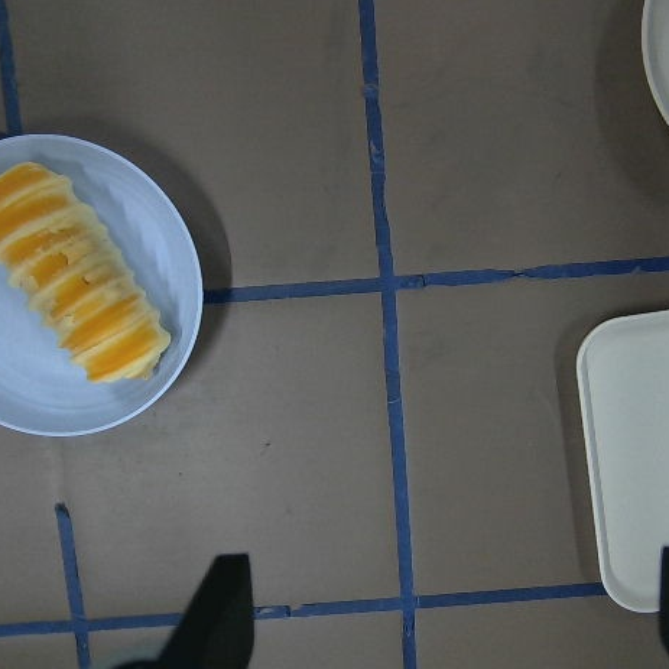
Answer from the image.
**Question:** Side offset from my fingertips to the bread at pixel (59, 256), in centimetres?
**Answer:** That's 23 centimetres left.

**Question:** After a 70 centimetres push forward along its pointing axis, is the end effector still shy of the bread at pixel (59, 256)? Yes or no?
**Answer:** No

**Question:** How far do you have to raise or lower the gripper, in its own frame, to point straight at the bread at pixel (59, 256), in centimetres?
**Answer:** Go 8 centimetres up.

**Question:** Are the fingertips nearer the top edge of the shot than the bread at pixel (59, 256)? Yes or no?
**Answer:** No.

